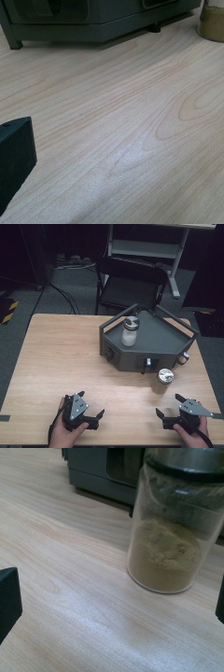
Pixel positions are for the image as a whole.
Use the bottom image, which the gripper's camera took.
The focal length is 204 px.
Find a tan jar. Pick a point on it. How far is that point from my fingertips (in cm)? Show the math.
Where the fingertips would meet: at (115, 572), depth ≈ 11.2 cm
Tan jar: at (174, 537), depth ≈ 16.6 cm
Ahead = object depth - fingertip depth = 16.6 - 11.2 = 5.4 cm
Right of the fingertips ≈ 5.2 cm
Down from the fingertips ≈ -2.5 cm
Total distance = sqrt(ahead^2 + right^2 + down^2) = sqrt(5.4^2 + 5.2^2 + (-2.5)^2) = 7.9 cm
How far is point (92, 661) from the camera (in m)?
0.159
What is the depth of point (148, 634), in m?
0.179
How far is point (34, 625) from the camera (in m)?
0.180
